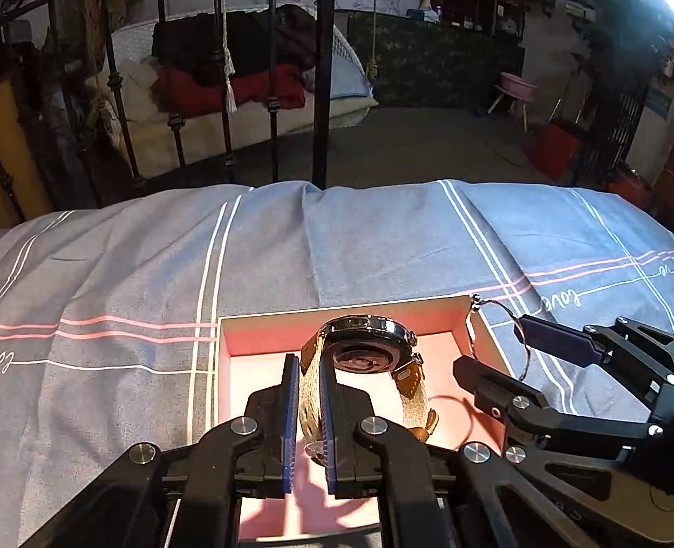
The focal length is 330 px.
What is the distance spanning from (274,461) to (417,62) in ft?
8.576

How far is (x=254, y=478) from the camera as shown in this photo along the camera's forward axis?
62mm

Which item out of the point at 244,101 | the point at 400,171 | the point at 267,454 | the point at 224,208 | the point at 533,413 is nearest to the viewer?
the point at 267,454

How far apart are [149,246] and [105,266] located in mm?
54

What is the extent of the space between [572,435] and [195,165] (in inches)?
48.76

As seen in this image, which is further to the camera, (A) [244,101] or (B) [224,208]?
(A) [244,101]

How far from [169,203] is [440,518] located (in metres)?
0.409

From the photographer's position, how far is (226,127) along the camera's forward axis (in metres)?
0.662

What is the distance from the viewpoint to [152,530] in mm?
46

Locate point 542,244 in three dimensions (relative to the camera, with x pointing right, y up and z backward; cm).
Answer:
(27.2, 3.9, -37.8)

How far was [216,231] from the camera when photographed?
0.335 m

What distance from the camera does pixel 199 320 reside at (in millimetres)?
266

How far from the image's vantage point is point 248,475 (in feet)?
0.207

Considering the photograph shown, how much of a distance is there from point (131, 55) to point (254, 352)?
1.512 meters

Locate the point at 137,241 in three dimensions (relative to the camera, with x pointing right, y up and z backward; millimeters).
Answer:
(-215, 37, -313)

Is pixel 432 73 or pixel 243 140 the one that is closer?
pixel 243 140

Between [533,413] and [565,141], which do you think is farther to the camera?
[565,141]

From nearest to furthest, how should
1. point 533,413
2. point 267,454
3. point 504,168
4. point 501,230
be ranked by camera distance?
point 267,454, point 533,413, point 501,230, point 504,168

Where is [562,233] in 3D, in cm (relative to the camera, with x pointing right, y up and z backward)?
(33.2, 5.9, -40.3)

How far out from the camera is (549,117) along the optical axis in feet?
7.519

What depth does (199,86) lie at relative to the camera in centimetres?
101.7

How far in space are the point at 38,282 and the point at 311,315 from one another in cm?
31.4

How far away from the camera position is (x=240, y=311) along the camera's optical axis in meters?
0.278
